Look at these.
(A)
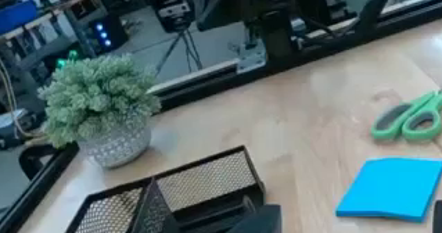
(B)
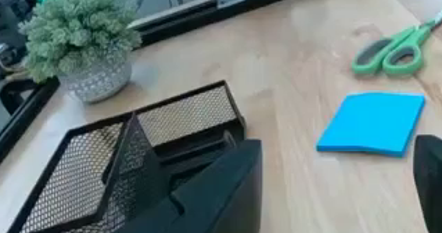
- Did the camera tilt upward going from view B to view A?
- Yes
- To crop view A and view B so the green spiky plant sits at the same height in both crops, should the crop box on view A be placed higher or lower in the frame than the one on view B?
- Lower
